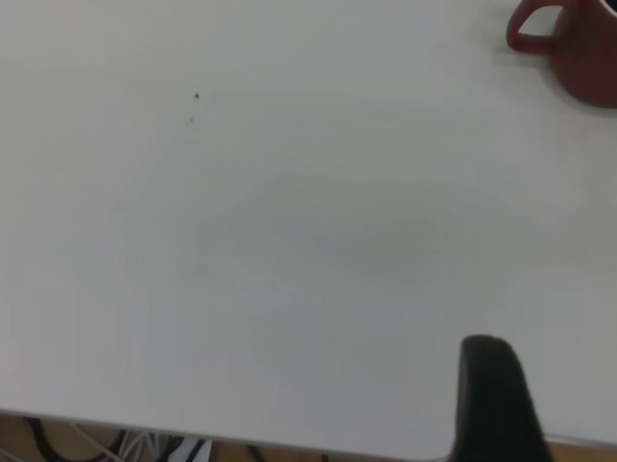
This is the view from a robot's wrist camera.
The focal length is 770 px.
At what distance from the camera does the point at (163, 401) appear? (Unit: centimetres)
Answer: Somewhere near 46.8 cm.
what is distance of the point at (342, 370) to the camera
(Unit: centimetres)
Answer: The point at (342, 370) sits about 47.2 cm away.
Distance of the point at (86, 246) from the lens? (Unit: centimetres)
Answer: Looks like 51.1 cm.
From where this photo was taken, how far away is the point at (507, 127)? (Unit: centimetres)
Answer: About 53.8 cm from the camera.
